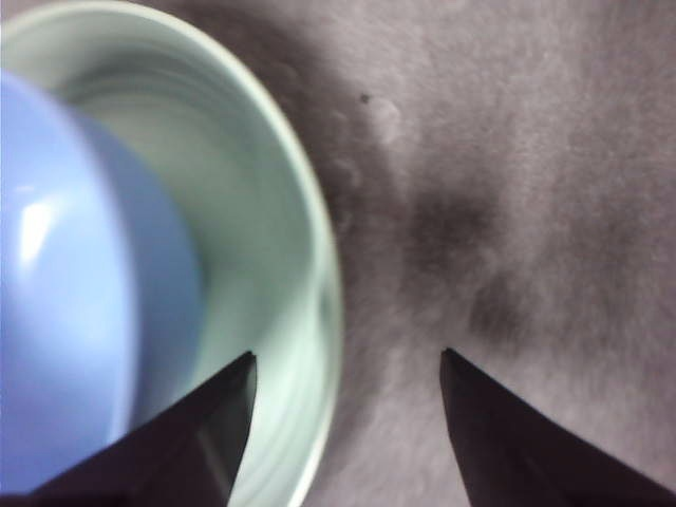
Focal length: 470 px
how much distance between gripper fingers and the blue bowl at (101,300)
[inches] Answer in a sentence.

Measured at the fingertips, my distance to the blue bowl at (101,300) is 4 inches.

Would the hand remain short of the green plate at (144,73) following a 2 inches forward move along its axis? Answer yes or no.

Yes

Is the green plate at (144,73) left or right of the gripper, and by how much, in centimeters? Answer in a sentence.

The lateral move that lines the hand up with the green plate at (144,73) is 8 centimeters left.

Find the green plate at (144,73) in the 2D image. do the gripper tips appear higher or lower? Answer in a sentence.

The gripper tips are lower in the 2D image.

